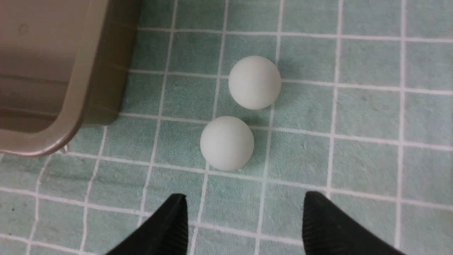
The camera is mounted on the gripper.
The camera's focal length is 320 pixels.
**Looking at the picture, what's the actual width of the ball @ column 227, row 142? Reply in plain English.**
Best guess: 4.0 cm.

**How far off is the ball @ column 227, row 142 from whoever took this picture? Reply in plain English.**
Around 22.9 cm.

